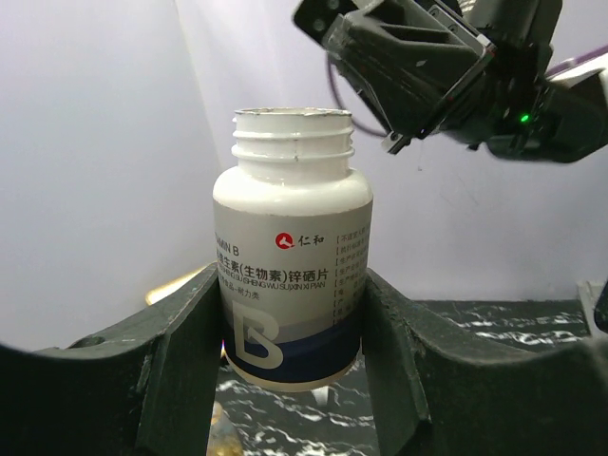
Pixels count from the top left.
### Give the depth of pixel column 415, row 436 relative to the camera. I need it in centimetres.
7.5 cm

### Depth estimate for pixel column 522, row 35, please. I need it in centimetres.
26.7 cm

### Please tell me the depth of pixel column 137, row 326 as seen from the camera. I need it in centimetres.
8.7 cm

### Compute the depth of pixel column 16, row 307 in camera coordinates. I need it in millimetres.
575 mm

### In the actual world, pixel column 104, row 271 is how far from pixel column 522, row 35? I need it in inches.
28.2 in

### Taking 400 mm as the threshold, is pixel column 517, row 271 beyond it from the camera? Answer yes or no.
yes

